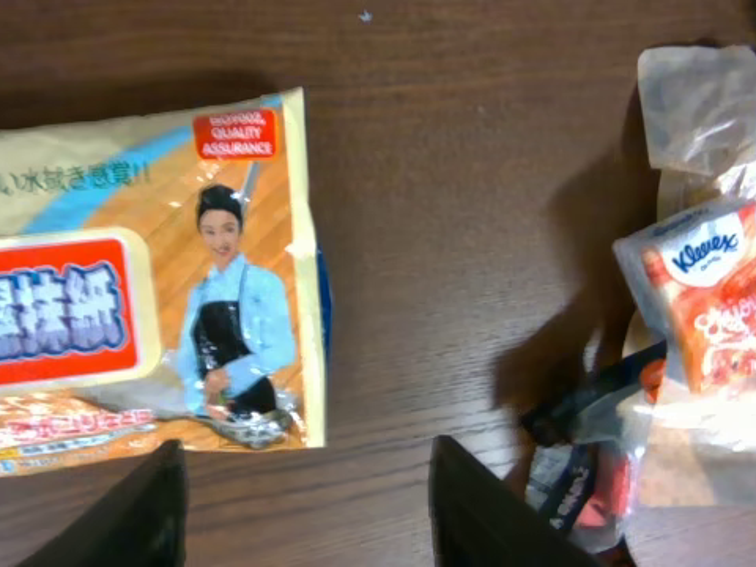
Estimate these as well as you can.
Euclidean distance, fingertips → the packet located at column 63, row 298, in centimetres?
10.5cm.
